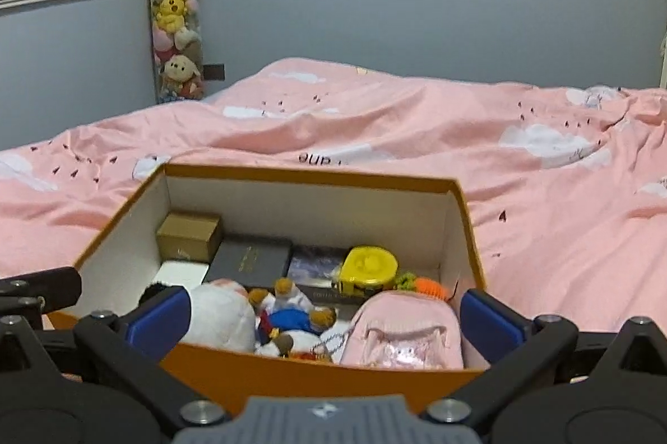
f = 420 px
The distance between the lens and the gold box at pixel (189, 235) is 0.384 m.
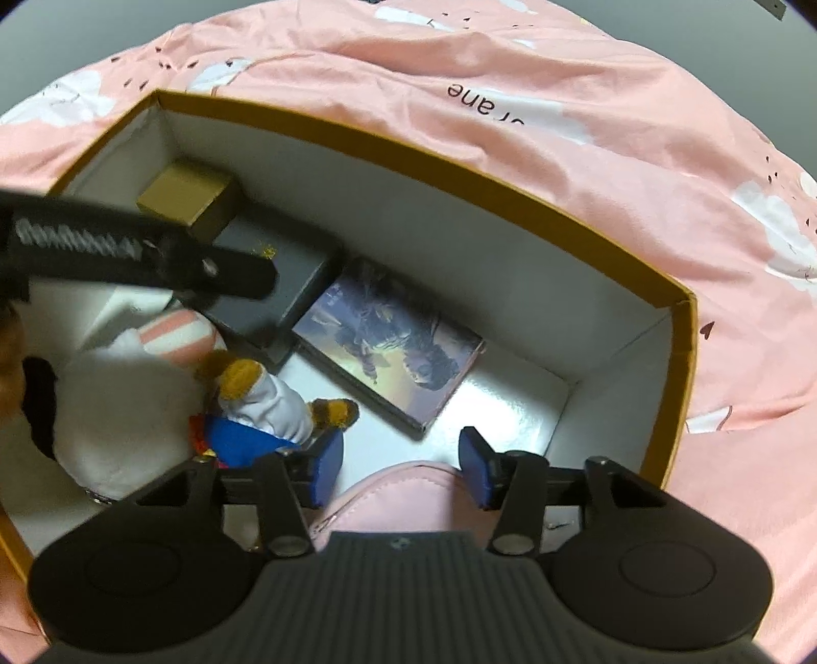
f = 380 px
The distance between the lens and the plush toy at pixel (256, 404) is 0.151 m.
